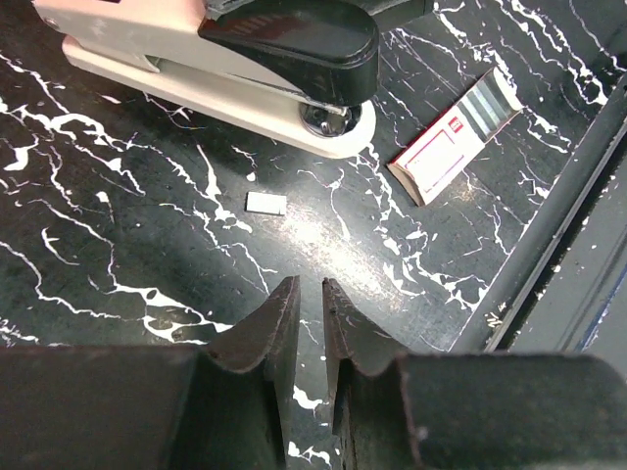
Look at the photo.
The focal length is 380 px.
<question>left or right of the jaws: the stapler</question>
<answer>left</answer>
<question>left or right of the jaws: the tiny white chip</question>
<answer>left</answer>
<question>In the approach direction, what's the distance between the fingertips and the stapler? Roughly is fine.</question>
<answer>5 cm</answer>
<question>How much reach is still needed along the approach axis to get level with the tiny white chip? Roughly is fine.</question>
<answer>10 cm</answer>
